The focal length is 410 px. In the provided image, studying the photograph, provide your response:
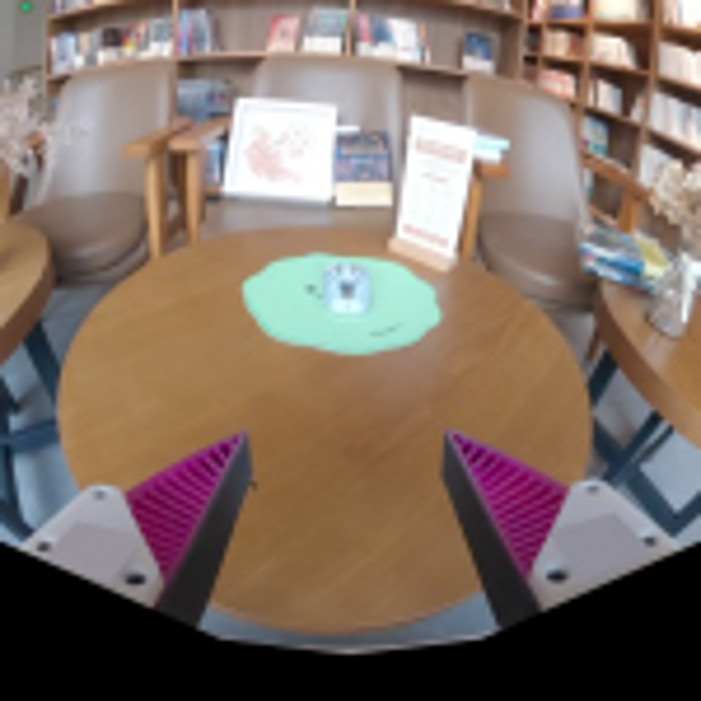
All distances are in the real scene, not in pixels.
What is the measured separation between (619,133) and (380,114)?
97.77 inches

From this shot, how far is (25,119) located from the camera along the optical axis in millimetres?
355

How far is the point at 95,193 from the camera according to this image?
1015 millimetres

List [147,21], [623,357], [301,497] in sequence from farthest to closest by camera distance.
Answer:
[147,21] > [623,357] > [301,497]

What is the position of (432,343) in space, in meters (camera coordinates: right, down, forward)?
(0.095, -0.007, 0.470)

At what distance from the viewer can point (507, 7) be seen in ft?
4.645

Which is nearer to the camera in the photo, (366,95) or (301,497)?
(301,497)

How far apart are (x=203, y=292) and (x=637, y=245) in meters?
0.823

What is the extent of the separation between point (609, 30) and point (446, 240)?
3053mm

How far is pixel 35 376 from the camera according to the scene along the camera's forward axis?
3.206 ft

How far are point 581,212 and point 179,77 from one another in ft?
6.782

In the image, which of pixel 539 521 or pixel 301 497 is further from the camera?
pixel 301 497

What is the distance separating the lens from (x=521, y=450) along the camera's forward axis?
0.357m

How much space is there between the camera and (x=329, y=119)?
100.1 centimetres

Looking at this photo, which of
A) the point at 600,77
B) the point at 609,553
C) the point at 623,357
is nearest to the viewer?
the point at 609,553

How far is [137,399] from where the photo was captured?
1.176ft

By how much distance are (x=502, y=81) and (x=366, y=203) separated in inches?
24.61

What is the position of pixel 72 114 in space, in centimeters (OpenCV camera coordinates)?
(-90.6, -70.7, 91.2)

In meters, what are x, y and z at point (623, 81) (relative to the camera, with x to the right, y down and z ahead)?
(2.063, -1.870, 1.997)

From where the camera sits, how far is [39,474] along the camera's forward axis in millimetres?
736

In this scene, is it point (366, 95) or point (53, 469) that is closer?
point (53, 469)

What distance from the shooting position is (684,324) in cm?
50.0

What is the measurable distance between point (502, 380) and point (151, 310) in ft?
1.380
